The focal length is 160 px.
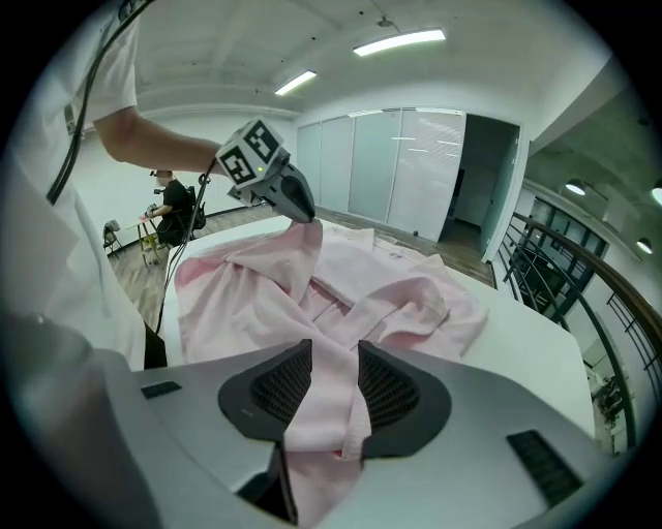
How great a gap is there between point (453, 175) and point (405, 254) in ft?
9.634

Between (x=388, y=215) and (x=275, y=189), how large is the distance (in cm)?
331.0

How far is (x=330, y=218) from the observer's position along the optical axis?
3438 mm

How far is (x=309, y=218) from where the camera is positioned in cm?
29.5

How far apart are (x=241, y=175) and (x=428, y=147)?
328.1 centimetres

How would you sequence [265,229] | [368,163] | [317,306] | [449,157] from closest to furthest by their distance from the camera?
[317,306] < [265,229] < [449,157] < [368,163]

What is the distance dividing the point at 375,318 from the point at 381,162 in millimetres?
3389

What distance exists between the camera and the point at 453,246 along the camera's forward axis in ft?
8.277

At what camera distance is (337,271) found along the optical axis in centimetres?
34.2

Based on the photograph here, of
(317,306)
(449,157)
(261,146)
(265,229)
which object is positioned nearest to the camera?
(261,146)

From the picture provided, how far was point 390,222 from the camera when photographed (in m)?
3.194

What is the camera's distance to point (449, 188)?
7.328 feet

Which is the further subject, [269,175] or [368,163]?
[368,163]

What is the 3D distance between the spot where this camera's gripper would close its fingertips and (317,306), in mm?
173

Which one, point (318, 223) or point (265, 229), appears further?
point (265, 229)

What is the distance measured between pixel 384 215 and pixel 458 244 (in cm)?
164.2

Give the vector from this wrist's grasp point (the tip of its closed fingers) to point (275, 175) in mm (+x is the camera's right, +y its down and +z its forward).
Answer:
(-90, -207, 129)

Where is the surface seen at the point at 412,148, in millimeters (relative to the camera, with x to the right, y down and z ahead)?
(1449, -2141, 2281)

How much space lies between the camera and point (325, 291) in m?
0.303

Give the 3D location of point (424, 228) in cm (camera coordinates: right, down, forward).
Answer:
(181.4, -72.5, 279.6)

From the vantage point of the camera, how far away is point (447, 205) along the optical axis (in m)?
2.360

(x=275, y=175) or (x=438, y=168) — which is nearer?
(x=275, y=175)

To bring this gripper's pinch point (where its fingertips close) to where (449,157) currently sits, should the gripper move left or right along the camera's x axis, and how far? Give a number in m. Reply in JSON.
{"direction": "right", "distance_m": 2.003}

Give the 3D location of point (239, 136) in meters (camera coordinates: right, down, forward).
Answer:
(-0.123, -0.170, 0.154)

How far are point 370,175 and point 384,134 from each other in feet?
2.796

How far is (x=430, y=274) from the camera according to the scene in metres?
0.362
